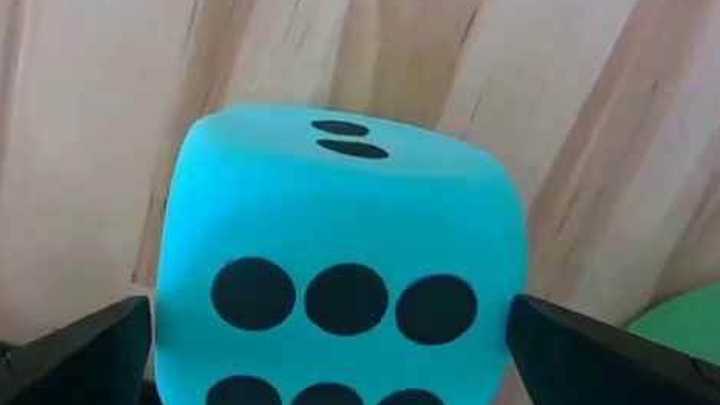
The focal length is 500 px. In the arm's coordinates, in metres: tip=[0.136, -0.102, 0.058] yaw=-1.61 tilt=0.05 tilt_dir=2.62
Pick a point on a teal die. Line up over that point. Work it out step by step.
Teal die: pixel (336, 291)
Going straight down, the gripper lands at: (332, 313)
Offset right in the image ≈ 0.001 m
Offset up in the image ≈ 0.011 m
Image right, in the arm's axes = (cos(yaw), sin(yaw)) = (cos(-1.61), sin(-1.61)) = (-0.039, -0.999)
Image up, in the arm's axes = (-sin(yaw), cos(yaw)) = (0.999, -0.039)
Move = offset right × image right + offset up × image up = 0.001 × (-0.039, -0.999) + 0.011 × (0.999, -0.039) = (0.011, -0.001) m
Goal = tip + move = (0.136, -0.102) + (0.011, -0.001) = (0.147, -0.103) m
Distance to move = √(0.011² + (-0.001)²) = 0.011 m
Lined up already (within 0.02 m)? 0.011 < 0.02, so yes
